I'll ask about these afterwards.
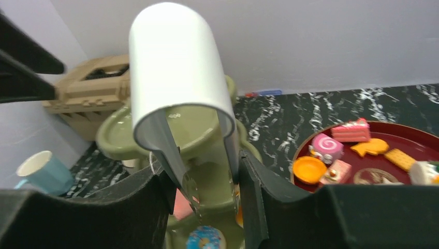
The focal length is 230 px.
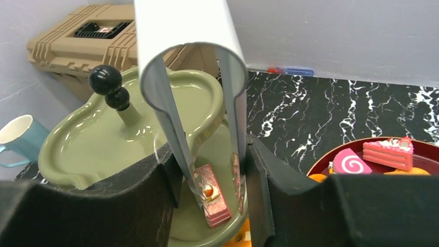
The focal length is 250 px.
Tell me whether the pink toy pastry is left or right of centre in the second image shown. right
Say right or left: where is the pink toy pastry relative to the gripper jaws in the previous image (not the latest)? right
